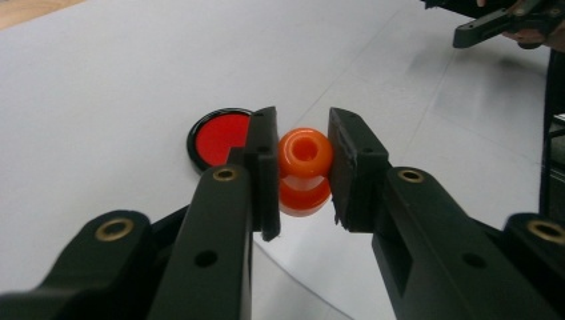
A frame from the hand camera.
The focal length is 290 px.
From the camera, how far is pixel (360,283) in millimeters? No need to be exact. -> Depth: 176 millimeters.
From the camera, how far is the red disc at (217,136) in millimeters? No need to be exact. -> Depth: 218 millimeters.
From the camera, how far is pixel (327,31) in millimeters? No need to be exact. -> Depth: 353 millimeters.
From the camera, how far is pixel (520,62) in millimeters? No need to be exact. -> Depth: 363 millimeters.
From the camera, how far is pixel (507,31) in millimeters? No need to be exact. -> Depth: 254 millimeters.
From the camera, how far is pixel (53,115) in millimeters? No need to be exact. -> Depth: 227 millimeters.
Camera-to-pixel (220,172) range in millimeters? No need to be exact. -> Around 78 millimeters.
